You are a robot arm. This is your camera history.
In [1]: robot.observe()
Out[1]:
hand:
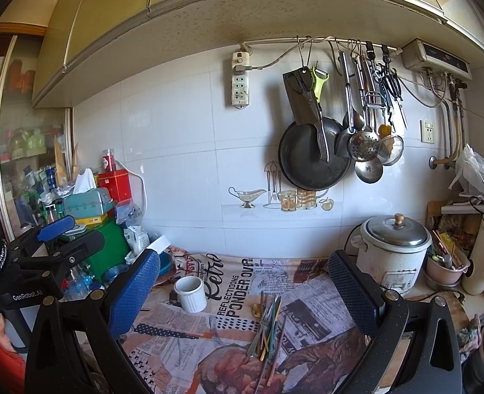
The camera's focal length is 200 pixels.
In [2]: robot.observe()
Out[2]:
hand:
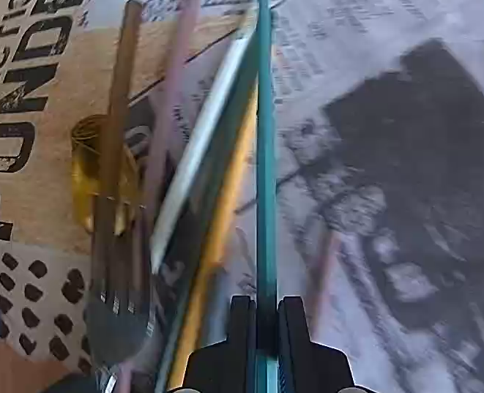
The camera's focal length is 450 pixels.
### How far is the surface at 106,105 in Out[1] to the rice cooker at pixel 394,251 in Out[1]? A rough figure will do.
About 123 cm apart.

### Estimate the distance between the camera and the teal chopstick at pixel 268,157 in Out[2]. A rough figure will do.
The teal chopstick at pixel 268,157 in Out[2] sits about 14 cm away.

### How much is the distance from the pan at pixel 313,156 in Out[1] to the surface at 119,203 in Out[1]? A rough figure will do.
72 cm or so.

